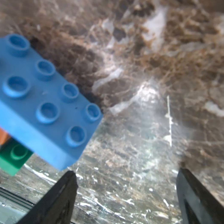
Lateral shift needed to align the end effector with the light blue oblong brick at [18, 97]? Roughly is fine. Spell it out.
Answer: left by forty-seven millimetres
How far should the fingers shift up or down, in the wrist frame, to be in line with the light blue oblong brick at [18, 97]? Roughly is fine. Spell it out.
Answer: up by sixty millimetres
